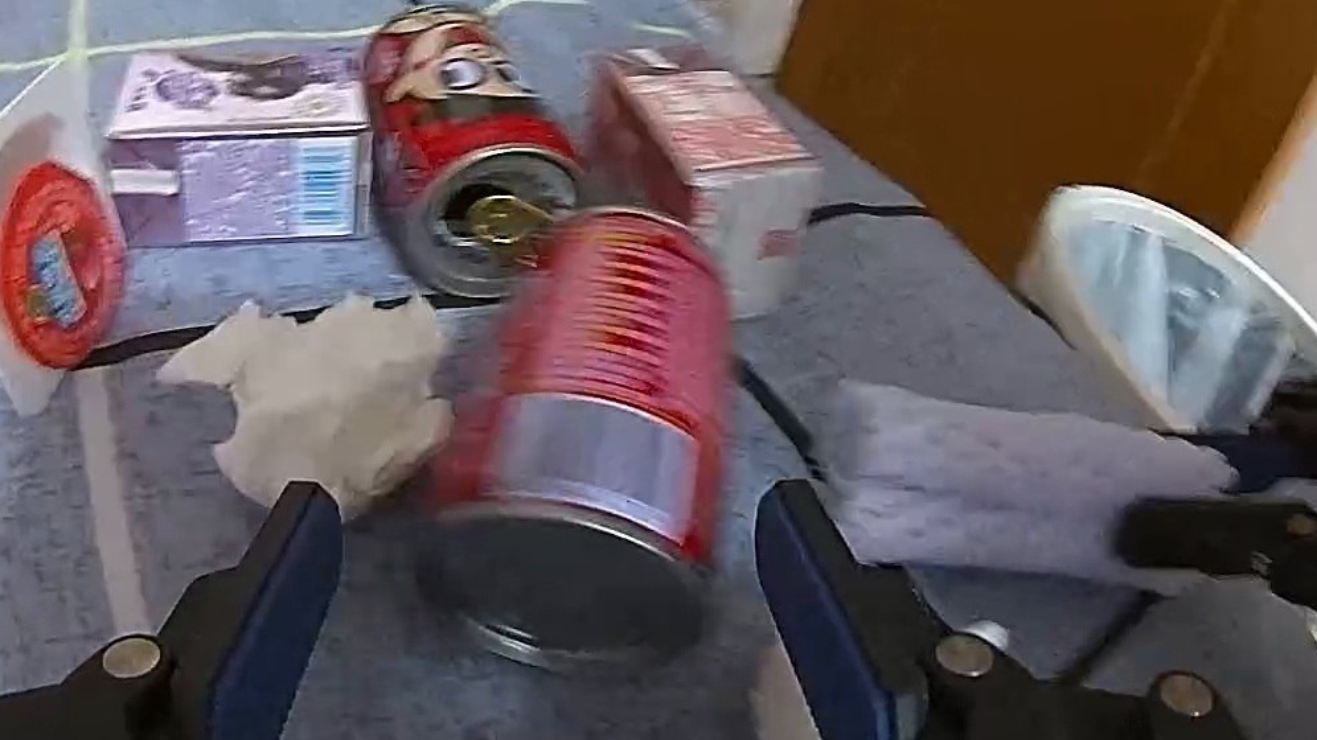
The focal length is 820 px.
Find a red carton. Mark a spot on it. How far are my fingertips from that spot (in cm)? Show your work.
Where the fingertips would meet: pixel (552, 492), depth ≈ 13.1 cm
Red carton: pixel (684, 140), depth ≈ 19.7 cm
Forward = object depth - fingertip depth = 19.7 - 13.1 = 6.6 cm
Right of the fingertips ≈ 3.2 cm
Down from the fingertips ≈ -6.9 cm
Distance = √(forward² + right² + down²) = √(6.6² + 3.2² + (-6.9)²) = 10.1 cm
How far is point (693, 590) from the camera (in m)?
0.12
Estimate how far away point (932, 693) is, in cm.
7.0
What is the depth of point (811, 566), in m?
0.09
